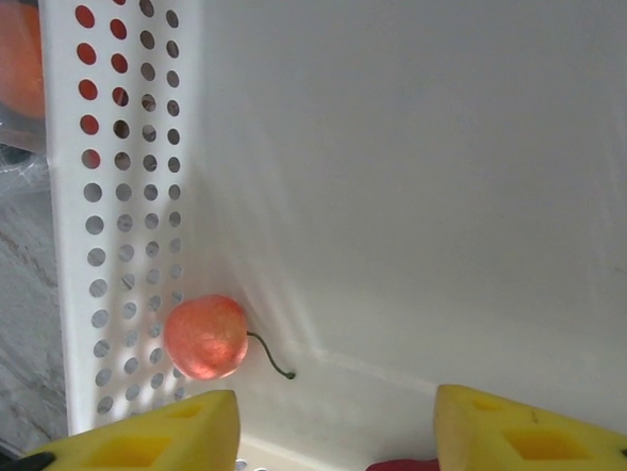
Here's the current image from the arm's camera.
On which side should I place a label so it stays clear of the white basket at column 469, row 153, right or left?
Left
Relative to the cherry at column 207, row 336, is steering to the left a move toward or away from it?
Toward
